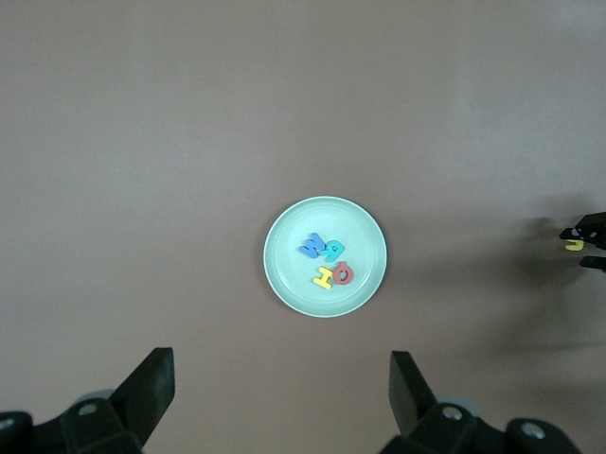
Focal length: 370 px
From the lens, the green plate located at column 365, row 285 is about 61.2 cm away.
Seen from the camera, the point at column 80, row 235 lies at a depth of 61.3 cm.
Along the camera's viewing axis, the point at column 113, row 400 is 11.4 cm out.
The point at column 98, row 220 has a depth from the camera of 61.1 cm.
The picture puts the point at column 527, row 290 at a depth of 63.3 cm.
